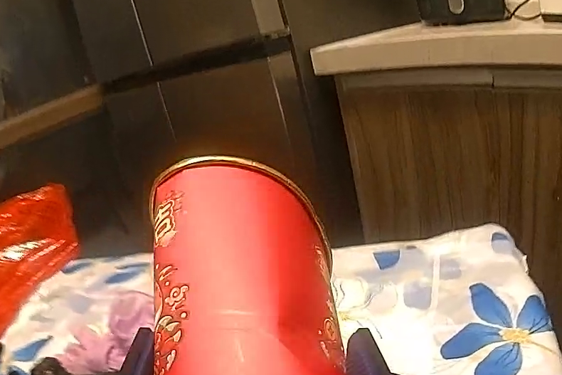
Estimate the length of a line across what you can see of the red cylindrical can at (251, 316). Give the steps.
Real span ≈ 4.8 cm
Opposite edges: (156, 318), (336, 316)
Span in the image = sqrt((336 - 156)^2 + (318 - 316)^2) = 180 px
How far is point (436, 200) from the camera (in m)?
0.78
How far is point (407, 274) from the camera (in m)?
0.37
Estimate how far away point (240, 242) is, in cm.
11.8
